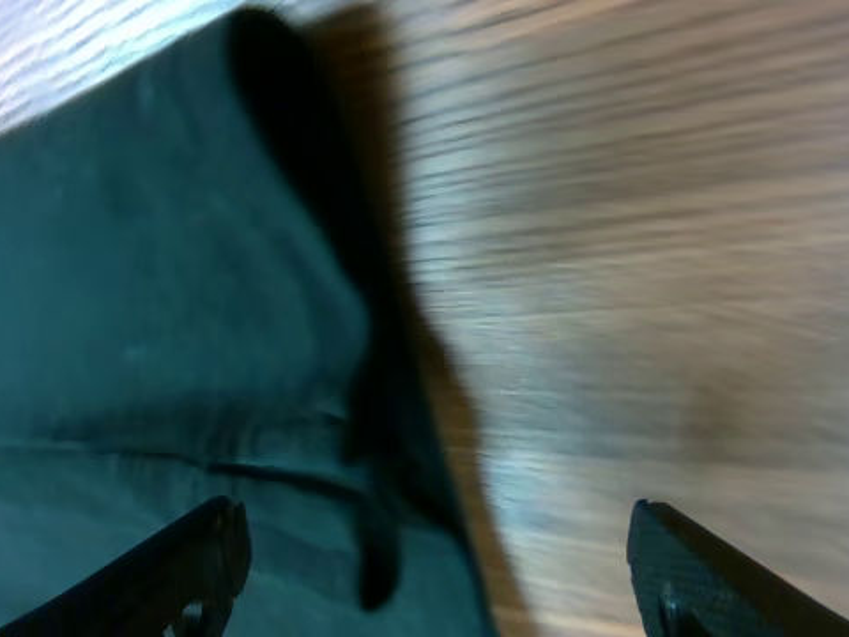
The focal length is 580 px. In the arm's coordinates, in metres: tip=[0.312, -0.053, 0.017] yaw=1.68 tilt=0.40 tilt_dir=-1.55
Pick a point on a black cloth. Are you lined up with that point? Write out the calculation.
Black cloth: pixel (147, 361)
Spot straight below the gripper: (495, 432)
Gap right in the picture: about -0.099 m
Gap up in the picture: about -0.003 m
Picture right, in the arm's axes = (cos(yaw), sin(yaw)) = (cos(1.68), sin(1.68)) = (-0.109, 0.994)
Picture up, in the arm's axes = (-sin(yaw), cos(yaw)) = (-0.994, -0.109)
Move = gap right * picture right + gap up * picture up = -0.099 * (-0.109, 0.994) + (-0.003) * (-0.994, -0.109) = (0.014, -0.098) m
New position = tip + move = (0.312, -0.053) + (0.014, -0.098) = (0.326, -0.151) m
Length of the move = sqrt(0.014^2 + (-0.098)^2) = 0.099 m
Lined up (within 0.02 m)? 0.099 >= 0.02, so no
